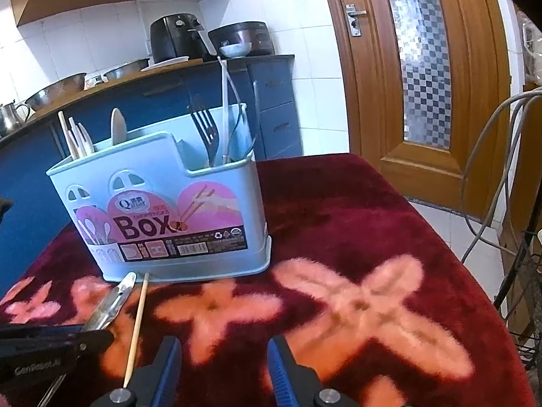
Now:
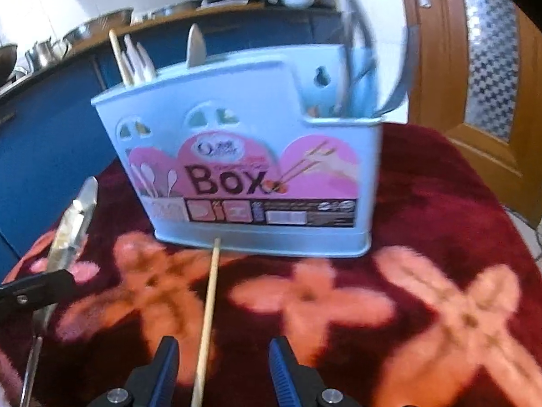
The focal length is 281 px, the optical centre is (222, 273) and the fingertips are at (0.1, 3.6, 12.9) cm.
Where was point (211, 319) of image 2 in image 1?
[138, 332]
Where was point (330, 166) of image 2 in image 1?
[214, 203]
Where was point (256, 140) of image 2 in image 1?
[156, 193]
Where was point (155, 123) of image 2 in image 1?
[91, 188]
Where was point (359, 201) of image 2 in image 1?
[244, 226]
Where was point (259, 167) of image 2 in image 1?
[163, 212]
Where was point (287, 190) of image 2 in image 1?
[187, 227]
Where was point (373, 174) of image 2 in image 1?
[251, 204]
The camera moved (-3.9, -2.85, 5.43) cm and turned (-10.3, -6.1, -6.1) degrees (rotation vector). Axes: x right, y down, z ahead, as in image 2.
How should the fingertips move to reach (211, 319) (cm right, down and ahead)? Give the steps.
Same point in image 1: (138, 332)
Lens distortion: small
Corrected for the turn = (138, 332) rotated by (10.3, 6.1, 6.1) degrees = (168, 273)
Parallax in y = 273 − 319 = -46 px
Pixels from centre = 273 − 273 = 0 px
Depth = (focal length × move down − pixels from centre × move ahead) / parallax = (281 × (-2.85) − 0 × 5.43) / (-46) = (-800.85 − 0) / (-46) = -800.85 / (-46) = 17.4 cm
Right of the camera = (x − centre x) × depth / focal length = (211 − 222) × 17.4 / 281 = -0.7 cm
Down from the camera = (y − centre y) × depth / focal length = (319 − 273) × 17.4 / 281 = 2.8 cm
From the fingertips = (right, down, depth) − fingertips = (-0.7, 2.8, 17.4) − (0.1, 3.6, 12.9) = (-0.8, -0.8, 4.5) cm
Between the fingers? no
